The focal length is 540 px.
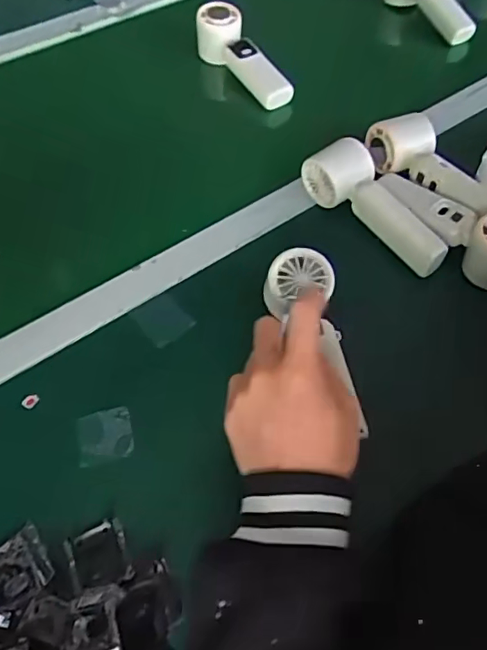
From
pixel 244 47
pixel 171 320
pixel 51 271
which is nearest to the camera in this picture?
pixel 171 320

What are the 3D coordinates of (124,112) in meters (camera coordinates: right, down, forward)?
(-0.190, -0.341, 0.858)

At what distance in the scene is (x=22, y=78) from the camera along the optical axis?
0.740 meters

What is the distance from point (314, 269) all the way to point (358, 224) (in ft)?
0.403

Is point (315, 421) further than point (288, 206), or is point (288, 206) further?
point (288, 206)

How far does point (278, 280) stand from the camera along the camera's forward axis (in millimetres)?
442

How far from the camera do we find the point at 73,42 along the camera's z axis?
0.724 meters

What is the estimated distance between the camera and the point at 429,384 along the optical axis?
19.85 inches

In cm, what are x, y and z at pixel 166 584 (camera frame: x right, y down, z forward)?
(-5.2, 17.4, 37.4)

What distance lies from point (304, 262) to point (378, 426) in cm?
18.6

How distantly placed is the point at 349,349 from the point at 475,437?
0.146 meters

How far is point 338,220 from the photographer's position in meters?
0.540

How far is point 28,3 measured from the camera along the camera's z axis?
0.786 meters

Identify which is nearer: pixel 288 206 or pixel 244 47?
pixel 288 206

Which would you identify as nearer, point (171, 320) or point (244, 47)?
point (171, 320)

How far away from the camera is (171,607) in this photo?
37.2cm

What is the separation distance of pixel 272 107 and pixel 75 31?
12.04 inches

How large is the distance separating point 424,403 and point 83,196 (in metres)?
0.700

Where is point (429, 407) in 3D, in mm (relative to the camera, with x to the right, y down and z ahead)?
(178, 78, 510)

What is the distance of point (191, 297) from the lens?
0.493 meters

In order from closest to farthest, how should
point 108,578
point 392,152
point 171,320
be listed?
point 108,578 → point 171,320 → point 392,152

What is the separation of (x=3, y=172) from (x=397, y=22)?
25.42 inches

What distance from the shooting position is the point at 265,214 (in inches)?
22.01
